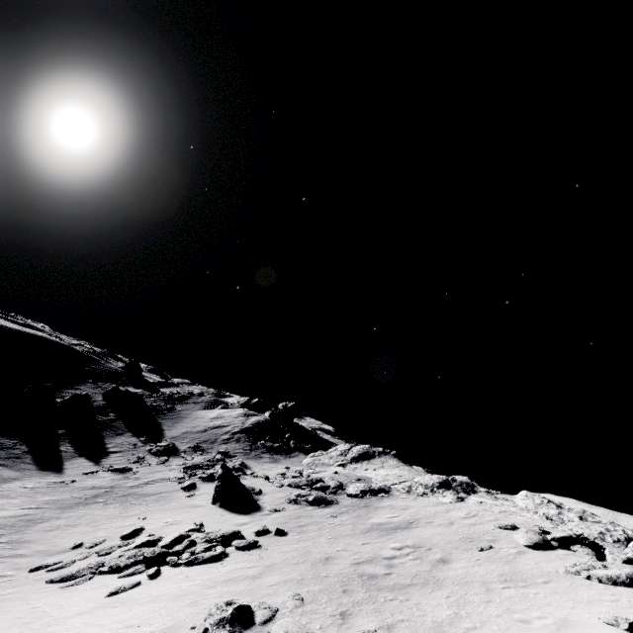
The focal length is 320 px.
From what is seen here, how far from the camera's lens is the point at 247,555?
12.6m

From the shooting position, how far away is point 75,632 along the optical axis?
8.04m

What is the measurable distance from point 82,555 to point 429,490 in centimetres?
2002

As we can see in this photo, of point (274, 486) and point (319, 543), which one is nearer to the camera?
point (319, 543)

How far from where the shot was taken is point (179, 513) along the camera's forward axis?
18906 mm

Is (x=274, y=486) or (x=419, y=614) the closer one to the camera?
(x=419, y=614)

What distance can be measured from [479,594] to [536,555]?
4.71 metres

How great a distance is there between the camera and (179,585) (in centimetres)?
1037

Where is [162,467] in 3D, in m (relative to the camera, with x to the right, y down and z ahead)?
(-13.79, 13.52, 28.38)

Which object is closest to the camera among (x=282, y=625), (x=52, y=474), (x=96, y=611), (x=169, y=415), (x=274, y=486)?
(x=282, y=625)

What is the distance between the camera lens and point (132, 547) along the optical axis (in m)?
13.5

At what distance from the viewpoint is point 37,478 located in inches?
956

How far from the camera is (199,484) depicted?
24.8 metres

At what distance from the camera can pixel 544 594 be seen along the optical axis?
9188 millimetres

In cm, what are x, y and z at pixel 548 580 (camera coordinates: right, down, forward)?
(739, 840, 1009)

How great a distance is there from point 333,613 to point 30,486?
1022 inches

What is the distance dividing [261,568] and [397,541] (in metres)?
6.18

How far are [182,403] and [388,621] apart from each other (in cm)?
4662

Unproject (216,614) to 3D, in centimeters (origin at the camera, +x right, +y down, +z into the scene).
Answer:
(-251, 746, 792)

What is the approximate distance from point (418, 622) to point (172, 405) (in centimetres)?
4637

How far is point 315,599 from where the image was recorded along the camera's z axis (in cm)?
880

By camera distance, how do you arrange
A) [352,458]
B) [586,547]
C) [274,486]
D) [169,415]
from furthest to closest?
1. [169,415]
2. [352,458]
3. [274,486]
4. [586,547]

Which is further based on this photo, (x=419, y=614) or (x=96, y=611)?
(x=96, y=611)
